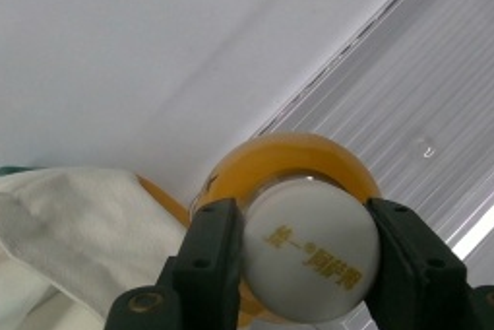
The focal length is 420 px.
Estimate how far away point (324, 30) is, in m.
0.252
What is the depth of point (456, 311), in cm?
7.5
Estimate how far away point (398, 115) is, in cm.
26.0
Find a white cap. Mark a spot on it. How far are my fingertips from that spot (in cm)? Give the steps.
Where the fingertips would meet: at (299, 230), depth ≈ 11.2 cm
White cap: at (310, 233), depth ≈ 9.0 cm
Ahead = object depth − fingertip depth = 9.0 − 11.2 = -2.2 cm
Right of the fingertips ≈ 0.0 cm
Down from the fingertips ≈ 0.0 cm
Distance = √(ahead² + right² + down²) = √((-2.2)² + 0.0² + 0.0²) = 2.2 cm
